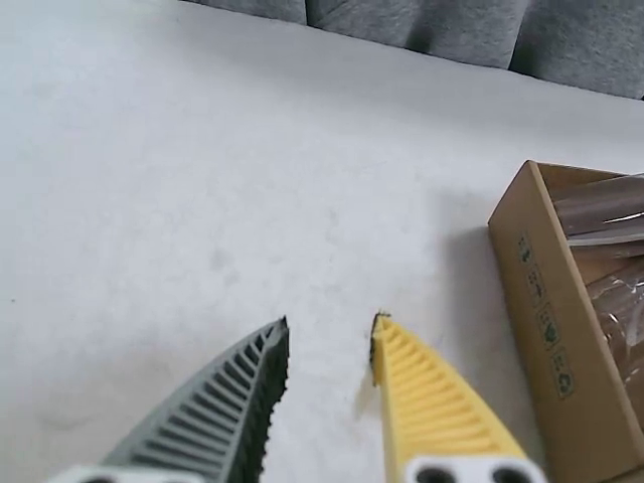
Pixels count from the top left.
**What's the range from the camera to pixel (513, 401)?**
201 mm

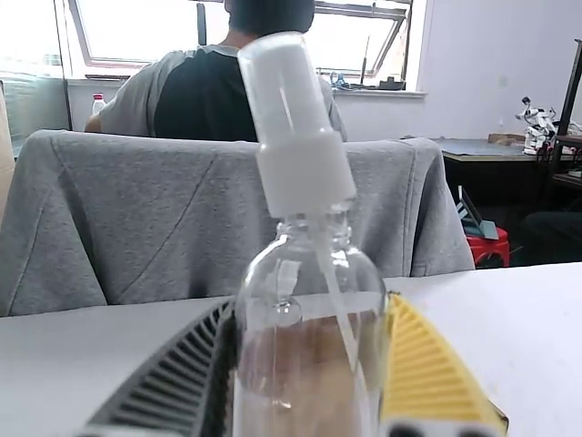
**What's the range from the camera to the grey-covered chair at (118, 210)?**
421 mm

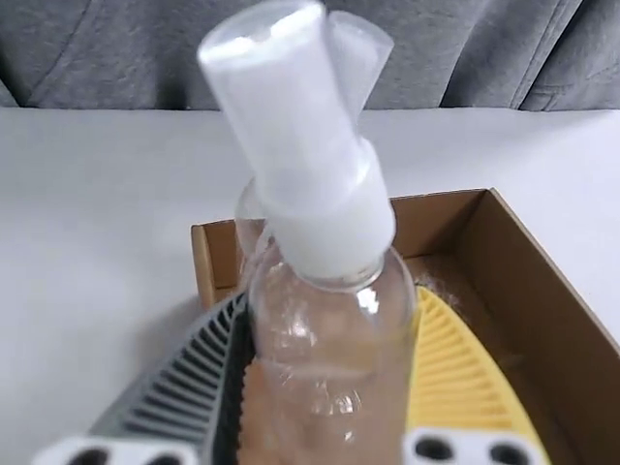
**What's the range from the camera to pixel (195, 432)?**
82 mm

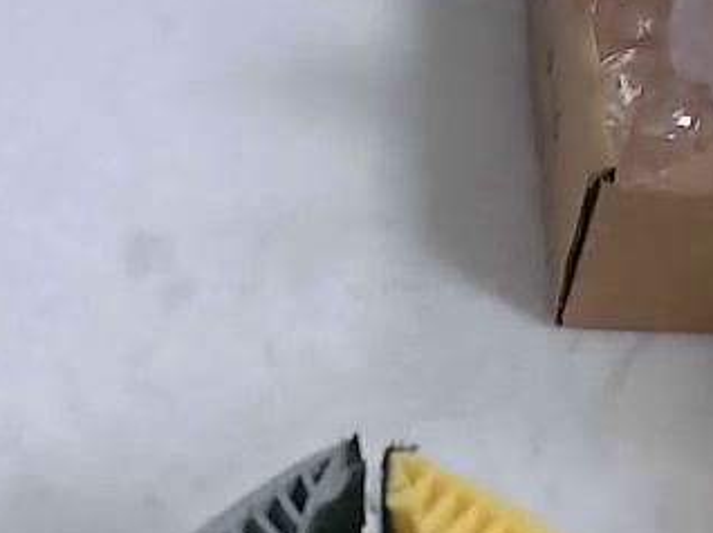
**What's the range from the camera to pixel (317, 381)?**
258 mm

